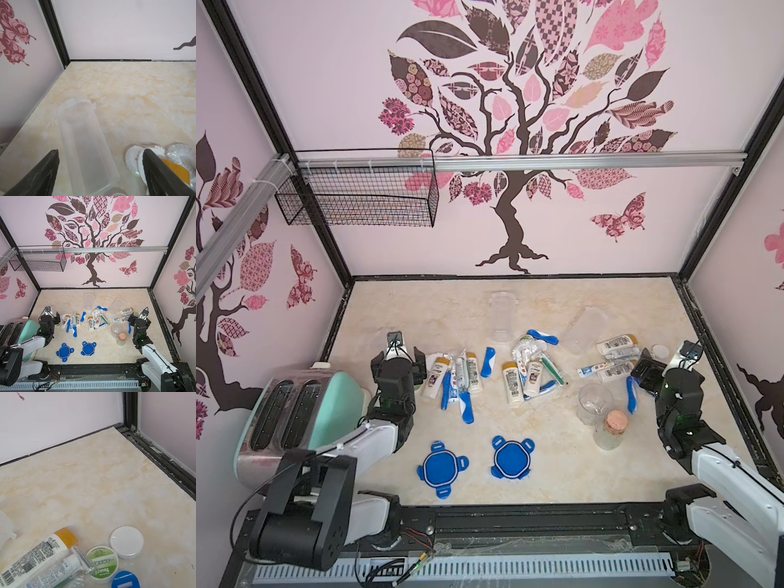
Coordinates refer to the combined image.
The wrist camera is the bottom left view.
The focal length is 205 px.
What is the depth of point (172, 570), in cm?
26.2
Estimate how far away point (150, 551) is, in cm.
28.5
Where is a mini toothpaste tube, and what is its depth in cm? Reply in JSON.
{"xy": [47, 580], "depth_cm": 24.4}
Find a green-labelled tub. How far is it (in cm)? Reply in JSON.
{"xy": [100, 563], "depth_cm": 26.9}
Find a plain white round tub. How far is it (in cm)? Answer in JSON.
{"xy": [126, 542], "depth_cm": 28.6}
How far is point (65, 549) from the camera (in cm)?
27.9
